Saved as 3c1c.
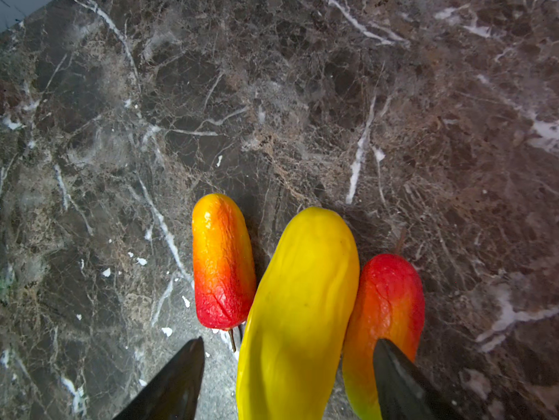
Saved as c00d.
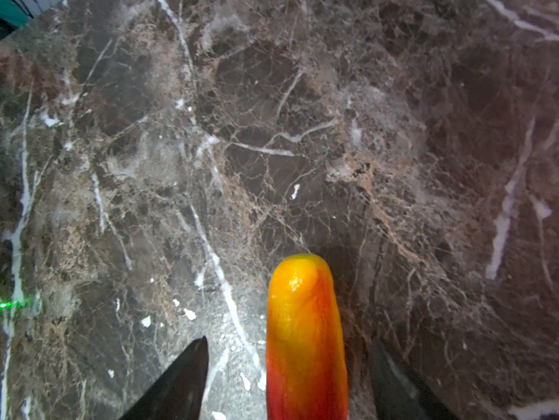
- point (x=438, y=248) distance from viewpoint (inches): 4.7
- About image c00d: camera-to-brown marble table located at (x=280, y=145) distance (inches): 6.0
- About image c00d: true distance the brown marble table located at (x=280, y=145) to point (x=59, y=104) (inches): 8.3
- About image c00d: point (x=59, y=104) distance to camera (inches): 8.5
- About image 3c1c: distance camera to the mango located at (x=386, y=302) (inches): 4.6
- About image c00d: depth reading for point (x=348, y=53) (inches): 6.1
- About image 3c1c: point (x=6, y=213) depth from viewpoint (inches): 8.8
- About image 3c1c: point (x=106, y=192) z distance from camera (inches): 8.2
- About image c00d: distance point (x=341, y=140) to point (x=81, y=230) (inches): 7.7
